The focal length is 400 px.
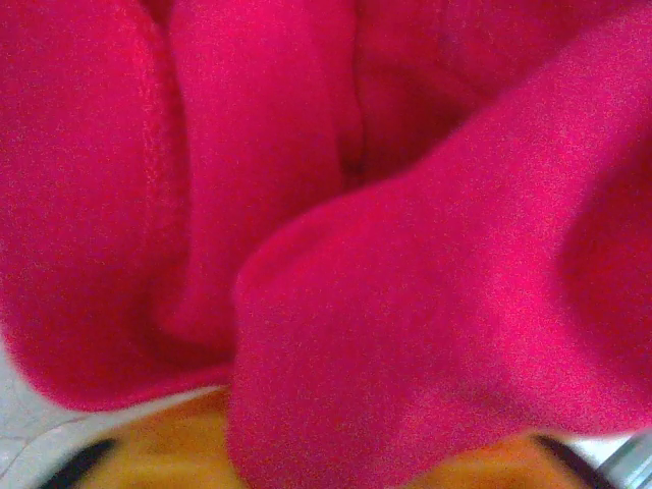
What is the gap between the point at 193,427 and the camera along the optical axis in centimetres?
7.0

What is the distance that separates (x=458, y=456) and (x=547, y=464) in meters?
0.012

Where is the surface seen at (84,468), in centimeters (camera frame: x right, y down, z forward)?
(-3.4, 3.2, 5.7)

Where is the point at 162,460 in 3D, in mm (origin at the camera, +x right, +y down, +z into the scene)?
(-23, 32, 59)

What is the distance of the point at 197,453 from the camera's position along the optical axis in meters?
0.061

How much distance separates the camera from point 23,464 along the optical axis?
0.285 feet

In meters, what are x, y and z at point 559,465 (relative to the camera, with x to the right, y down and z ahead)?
(0.034, 0.031, 0.056)

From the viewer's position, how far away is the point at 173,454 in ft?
0.199

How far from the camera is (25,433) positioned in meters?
0.086

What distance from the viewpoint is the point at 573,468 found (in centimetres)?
5.6

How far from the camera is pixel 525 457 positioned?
58 millimetres

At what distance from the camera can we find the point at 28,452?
87 mm

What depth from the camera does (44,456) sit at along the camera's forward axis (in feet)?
0.290
